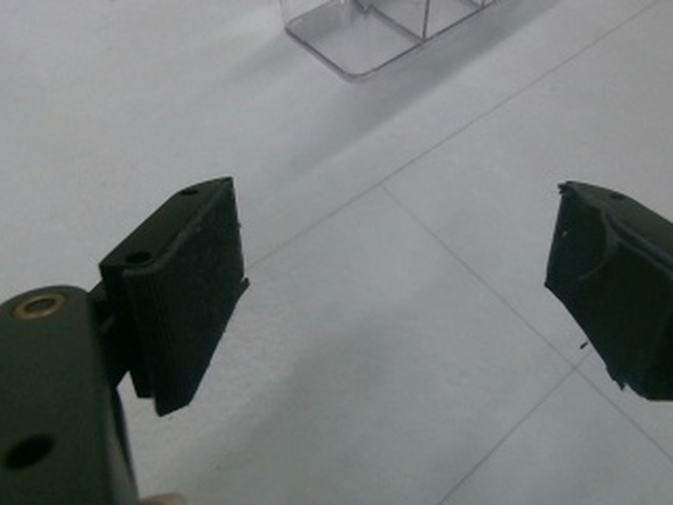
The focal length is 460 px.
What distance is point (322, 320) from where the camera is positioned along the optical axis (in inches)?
5.73

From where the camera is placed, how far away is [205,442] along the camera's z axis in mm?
128

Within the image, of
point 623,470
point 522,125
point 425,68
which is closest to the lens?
point 623,470

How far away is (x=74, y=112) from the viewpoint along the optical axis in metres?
0.202

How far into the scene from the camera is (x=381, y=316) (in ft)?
0.475

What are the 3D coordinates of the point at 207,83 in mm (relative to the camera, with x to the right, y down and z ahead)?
(-57, -76, 208)

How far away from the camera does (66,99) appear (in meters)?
0.206

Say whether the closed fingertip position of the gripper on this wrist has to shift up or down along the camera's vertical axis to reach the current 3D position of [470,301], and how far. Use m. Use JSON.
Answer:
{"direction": "down", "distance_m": 0.021}

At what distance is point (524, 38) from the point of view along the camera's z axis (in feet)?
0.693

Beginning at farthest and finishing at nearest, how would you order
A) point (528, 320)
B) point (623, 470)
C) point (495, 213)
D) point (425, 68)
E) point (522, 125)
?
point (425, 68)
point (522, 125)
point (495, 213)
point (528, 320)
point (623, 470)

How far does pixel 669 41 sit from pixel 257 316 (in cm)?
22.6

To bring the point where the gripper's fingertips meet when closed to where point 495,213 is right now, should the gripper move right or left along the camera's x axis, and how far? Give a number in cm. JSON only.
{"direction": "right", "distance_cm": 4.6}

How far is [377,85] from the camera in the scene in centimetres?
20.1

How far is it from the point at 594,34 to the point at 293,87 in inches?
5.73

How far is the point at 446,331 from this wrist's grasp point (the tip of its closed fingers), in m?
0.050

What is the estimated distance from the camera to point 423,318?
14.3cm

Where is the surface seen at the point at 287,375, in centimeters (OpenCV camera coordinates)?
(-1.4, 3.7, 13.7)

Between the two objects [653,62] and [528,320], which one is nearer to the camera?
[528,320]

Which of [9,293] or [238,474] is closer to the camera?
[238,474]

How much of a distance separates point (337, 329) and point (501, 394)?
52 mm

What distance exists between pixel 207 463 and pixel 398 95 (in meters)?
0.157

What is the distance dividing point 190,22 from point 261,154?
0.101 m

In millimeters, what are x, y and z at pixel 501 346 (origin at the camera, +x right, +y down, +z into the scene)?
(51, 29, 137)

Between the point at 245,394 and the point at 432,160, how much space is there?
0.357ft

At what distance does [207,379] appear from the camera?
138 mm

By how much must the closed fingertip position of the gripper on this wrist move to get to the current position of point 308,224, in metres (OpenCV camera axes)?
(-0.022, -0.006, 0.058)

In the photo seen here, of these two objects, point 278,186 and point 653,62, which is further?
point 653,62
